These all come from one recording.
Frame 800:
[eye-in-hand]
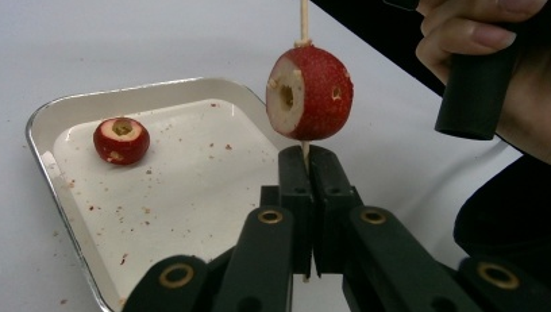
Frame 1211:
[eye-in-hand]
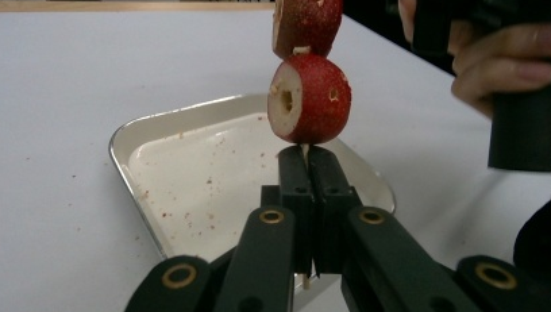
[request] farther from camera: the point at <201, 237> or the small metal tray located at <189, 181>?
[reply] the small metal tray located at <189, 181>
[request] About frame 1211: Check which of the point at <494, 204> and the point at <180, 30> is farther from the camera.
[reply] the point at <180, 30>
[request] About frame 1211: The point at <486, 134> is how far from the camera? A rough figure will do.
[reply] approximately 33 cm
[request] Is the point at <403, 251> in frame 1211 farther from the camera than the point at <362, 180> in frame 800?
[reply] no
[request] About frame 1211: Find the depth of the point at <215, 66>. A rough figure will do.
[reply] approximately 32 cm
